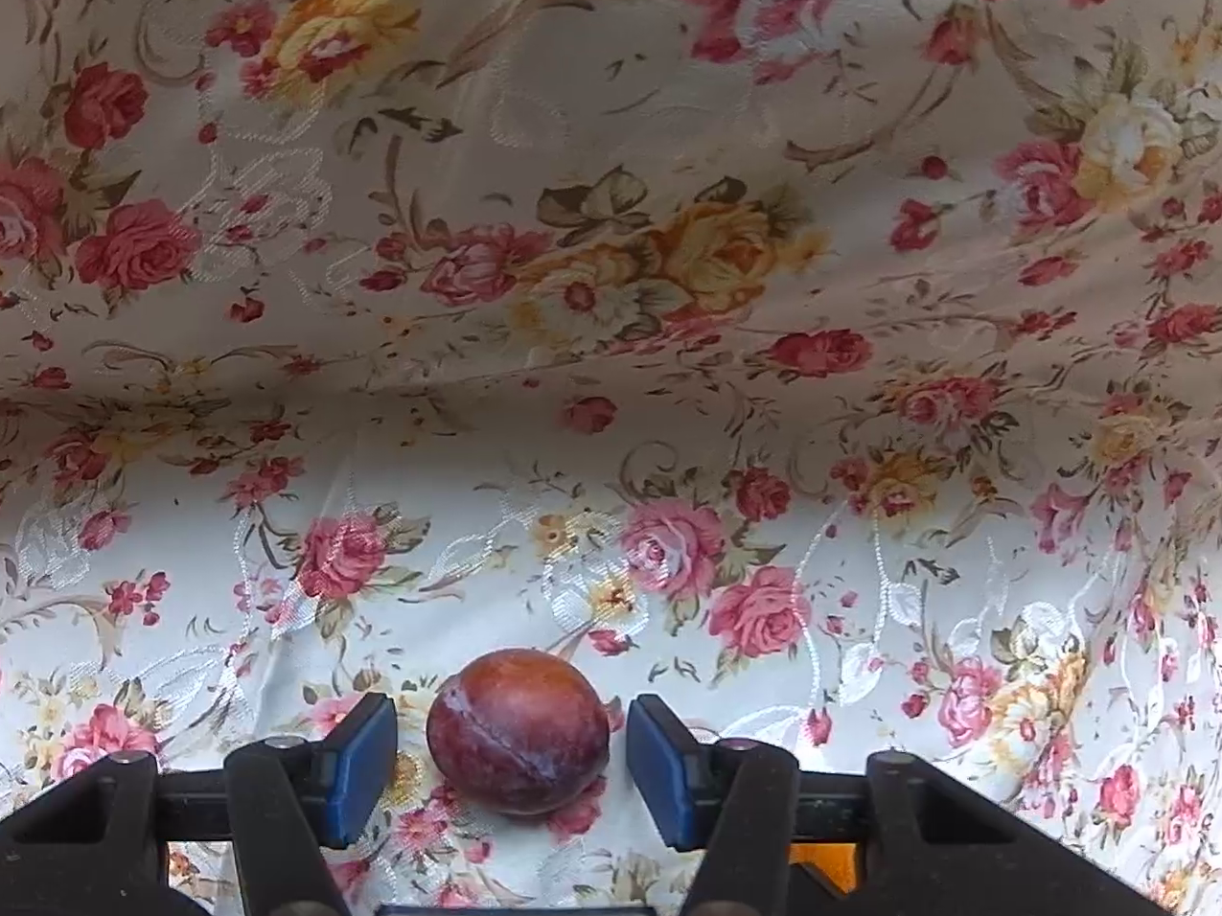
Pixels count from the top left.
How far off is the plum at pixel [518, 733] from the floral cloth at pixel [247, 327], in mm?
110 mm
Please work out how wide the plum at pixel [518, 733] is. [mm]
36 mm
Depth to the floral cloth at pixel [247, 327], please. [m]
0.153 m
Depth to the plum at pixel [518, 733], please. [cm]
14.1 cm
